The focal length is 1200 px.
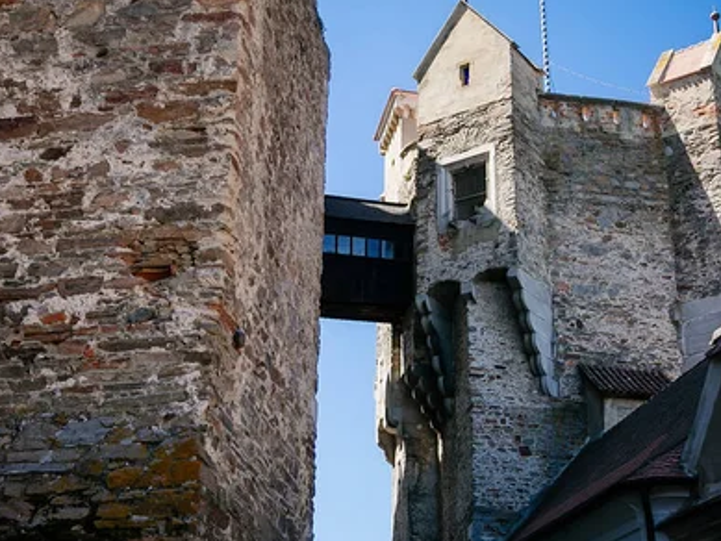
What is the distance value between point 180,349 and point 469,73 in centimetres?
1771

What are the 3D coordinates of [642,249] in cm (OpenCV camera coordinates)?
(524, -40, 2225)

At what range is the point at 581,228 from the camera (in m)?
22.2

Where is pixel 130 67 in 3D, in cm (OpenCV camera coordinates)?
(-143, -126, 747)

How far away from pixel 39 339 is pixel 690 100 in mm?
19060

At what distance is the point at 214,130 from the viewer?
284 inches

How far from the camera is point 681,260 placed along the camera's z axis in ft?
72.9

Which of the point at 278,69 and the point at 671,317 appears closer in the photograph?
the point at 278,69

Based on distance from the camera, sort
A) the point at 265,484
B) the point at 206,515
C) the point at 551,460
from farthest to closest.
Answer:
the point at 551,460, the point at 265,484, the point at 206,515

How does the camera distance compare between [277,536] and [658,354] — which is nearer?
[277,536]

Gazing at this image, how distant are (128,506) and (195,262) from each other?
4.78 feet

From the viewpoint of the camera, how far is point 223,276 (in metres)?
6.85

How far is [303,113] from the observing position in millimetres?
9265

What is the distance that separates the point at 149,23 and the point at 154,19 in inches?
1.7

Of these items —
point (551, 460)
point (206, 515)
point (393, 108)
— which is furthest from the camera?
point (393, 108)

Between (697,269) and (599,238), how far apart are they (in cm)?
187

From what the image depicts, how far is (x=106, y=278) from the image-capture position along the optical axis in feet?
22.6

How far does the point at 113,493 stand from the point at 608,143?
725 inches

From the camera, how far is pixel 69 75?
751 cm

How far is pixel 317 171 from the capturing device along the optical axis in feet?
31.9

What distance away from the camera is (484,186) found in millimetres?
22319

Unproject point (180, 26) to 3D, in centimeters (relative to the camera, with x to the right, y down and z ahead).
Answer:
(-112, -152, 752)

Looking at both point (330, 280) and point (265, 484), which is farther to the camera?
point (330, 280)
